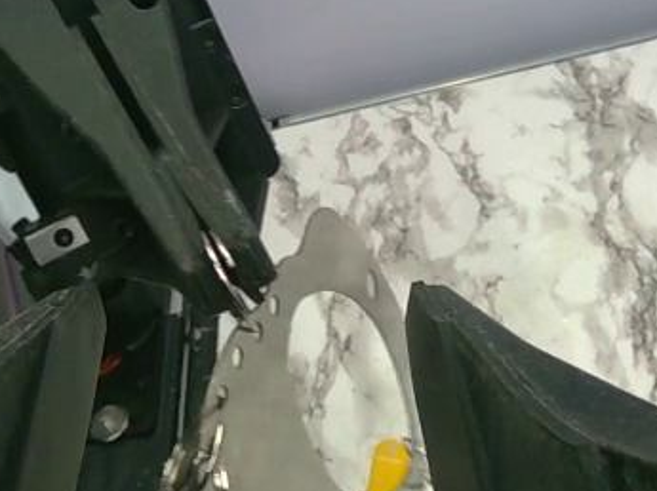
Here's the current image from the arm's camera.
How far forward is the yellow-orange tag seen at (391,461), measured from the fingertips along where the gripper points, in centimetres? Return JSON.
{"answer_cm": 9.2}
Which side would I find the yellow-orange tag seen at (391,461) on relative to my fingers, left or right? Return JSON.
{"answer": "right"}
